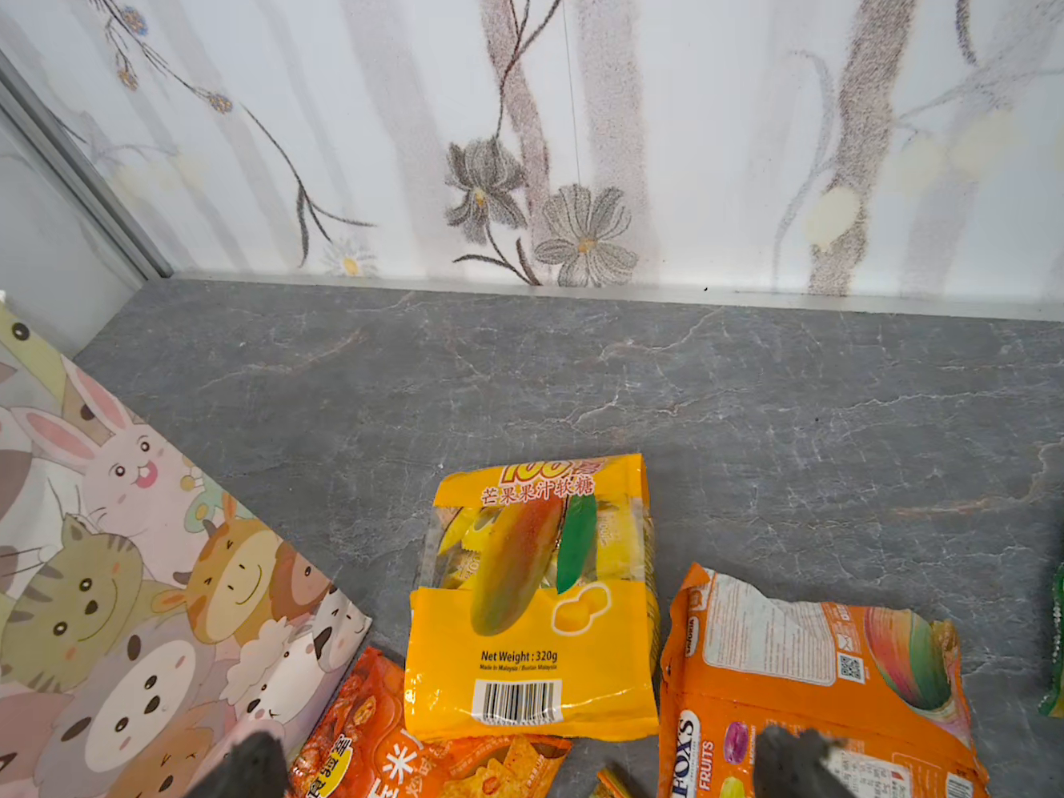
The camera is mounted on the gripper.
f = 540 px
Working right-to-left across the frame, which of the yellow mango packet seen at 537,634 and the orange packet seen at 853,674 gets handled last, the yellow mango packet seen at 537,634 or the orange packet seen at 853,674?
The yellow mango packet
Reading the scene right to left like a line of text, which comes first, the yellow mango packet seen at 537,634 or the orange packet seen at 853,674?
The orange packet
